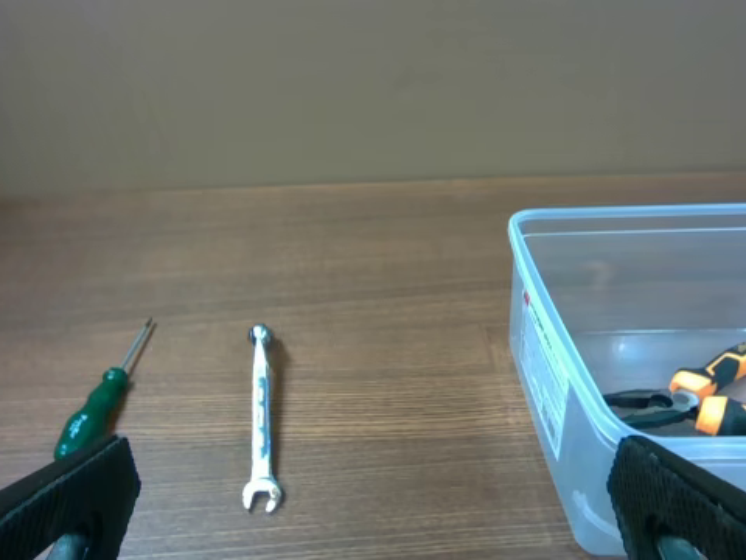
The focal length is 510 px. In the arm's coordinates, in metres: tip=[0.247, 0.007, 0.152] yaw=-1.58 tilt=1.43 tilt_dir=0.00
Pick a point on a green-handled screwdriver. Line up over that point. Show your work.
Green-handled screwdriver: at (84, 430)
Spot straight below the gripper: below the image
Gap right in the image: about -0.176 m
Gap up in the image: about 0.133 m
Image right, in the arm's axes = (cos(yaw), sin(yaw)) = (cos(-1.58), sin(-1.58)) = (-0.009, -1.000)
Image up, in the arm's axes = (-sin(yaw), cos(yaw)) = (1.000, -0.009)
Move = gap right * image right + gap up * image up = -0.176 * (-0.009, -1.000) + 0.133 * (1.000, -0.009) = (0.135, 0.175) m
Target = tip + move = (0.247, 0.007) + (0.135, 0.175) = (0.382, 0.182) m
Distance to move = sqrt(0.135^2 + 0.175^2) = 0.221 m
Lined up before the move (within 0.02 m)? 0.221 >= 0.02, so no
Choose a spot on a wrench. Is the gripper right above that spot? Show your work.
Wrench: at (263, 483)
Spot straight below the gripper: below the image
Gap right in the image: about -0.066 m
Gap up in the image: about 0.103 m
Image right, in the arm's axes = (cos(yaw), sin(yaw)) = (cos(-1.58), sin(-1.58)) = (-0.009, -1.000)
Image up, in the arm's axes = (-sin(yaw), cos(yaw)) = (1.000, -0.009)
Move = gap right * image right + gap up * image up = -0.066 * (-0.009, -1.000) + 0.103 * (1.000, -0.009) = (0.104, 0.065) m
Target = tip + move = (0.247, 0.007) + (0.104, 0.065) = (0.351, 0.072) m
Distance to move = sqrt(0.104^2 + 0.065^2) = 0.123 m
Lined up (within 0.02 m)? 0.123 >= 0.02, so no
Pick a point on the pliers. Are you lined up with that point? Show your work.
Pliers: at (689, 402)
Spot straight below the gripper: below the image
Gap right in the image: about 0.177 m
Gap up in the image: about 0.144 m
Image right, in the arm's axes = (cos(yaw), sin(yaw)) = (cos(-1.58), sin(-1.58)) = (-0.009, -1.000)
Image up, in the arm's axes = (-sin(yaw), cos(yaw)) = (1.000, -0.009)
Move = gap right * image right + gap up * image up = 0.177 * (-0.009, -1.000) + 0.144 * (1.000, -0.009) = (0.142, -0.178) m
Target = tip + move = (0.247, 0.007) + (0.142, -0.178) = (0.389, -0.171) m
Distance to move = sqrt(0.142^2 + (-0.178)^2) = 0.228 m
Lined up (within 0.02 m)? 0.228 >= 0.02, so no
